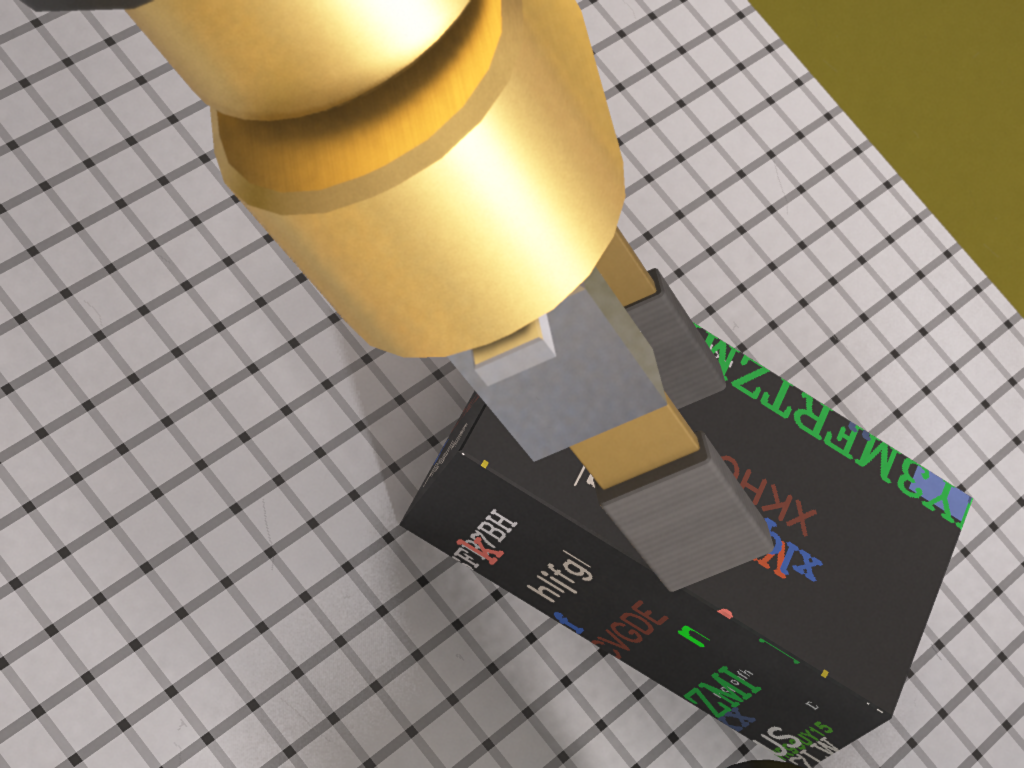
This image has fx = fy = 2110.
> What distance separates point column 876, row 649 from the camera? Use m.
0.677
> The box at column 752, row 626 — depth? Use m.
0.665
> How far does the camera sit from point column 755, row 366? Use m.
0.710
